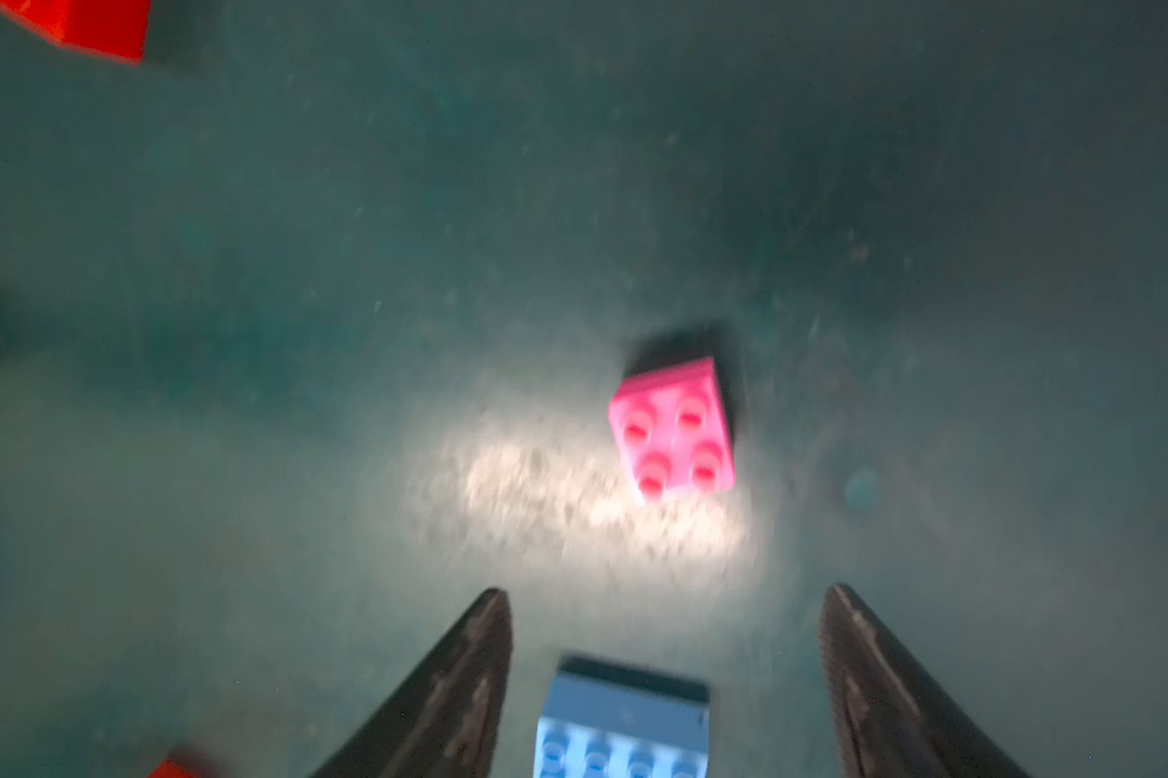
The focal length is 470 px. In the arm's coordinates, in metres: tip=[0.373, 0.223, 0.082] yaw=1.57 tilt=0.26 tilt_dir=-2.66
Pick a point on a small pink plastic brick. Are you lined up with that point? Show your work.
Small pink plastic brick: pixel (673, 428)
Spot straight below the gripper: (670, 499)
Error right in the picture ≈ 0.000 m
Error up in the picture ≈ 0.021 m
Picture right, in the arm's axes = (cos(yaw), sin(yaw)) = (cos(1.57), sin(1.57)) = (0.001, 1.000)
Picture up, in the arm's axes = (-sin(yaw), cos(yaw)) = (-1.000, 0.001)
Move = error right · picture right + error up · picture up = 0.000 · (0.001, 1.000) + 0.021 · (-1.000, 0.001) = (-0.021, 0.000) m
Target = tip + move = (0.373, 0.223) + (-0.021, 0.000) = (0.352, 0.223) m
Distance to move = √((-0.021)² + 0.000²) = 0.021 m
Lined up (within 0.02 m)? 0.021 ≥ 0.02, so no
